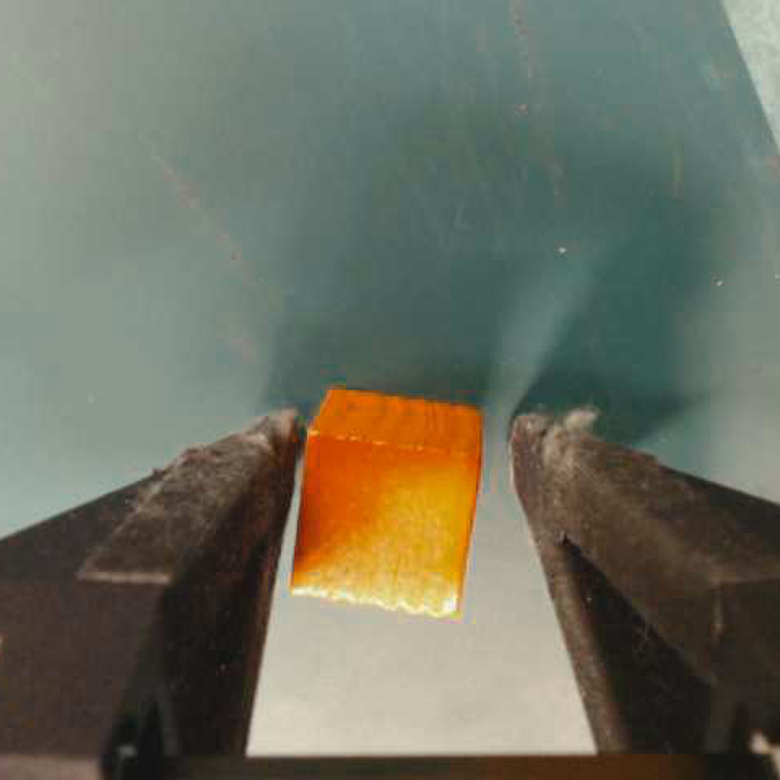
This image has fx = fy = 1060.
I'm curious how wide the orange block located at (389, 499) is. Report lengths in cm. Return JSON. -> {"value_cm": 2.7}
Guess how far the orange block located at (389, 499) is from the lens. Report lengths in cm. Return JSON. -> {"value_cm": 14.7}
